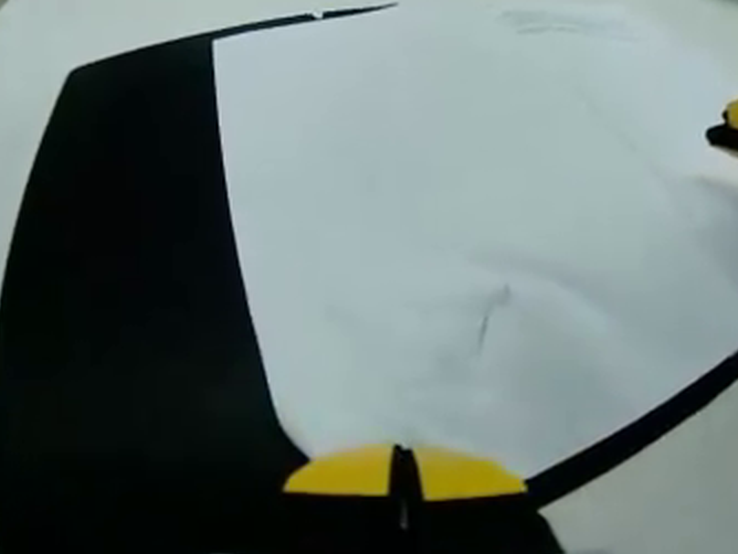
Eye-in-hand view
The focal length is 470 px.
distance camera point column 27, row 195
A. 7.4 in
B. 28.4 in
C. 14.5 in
A
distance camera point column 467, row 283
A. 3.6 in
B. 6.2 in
B
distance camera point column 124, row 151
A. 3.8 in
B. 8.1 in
B
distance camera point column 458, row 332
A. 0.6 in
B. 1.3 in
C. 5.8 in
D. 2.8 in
C
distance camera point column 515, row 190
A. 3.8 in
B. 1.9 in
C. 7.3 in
C
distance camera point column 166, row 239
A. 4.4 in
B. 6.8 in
B
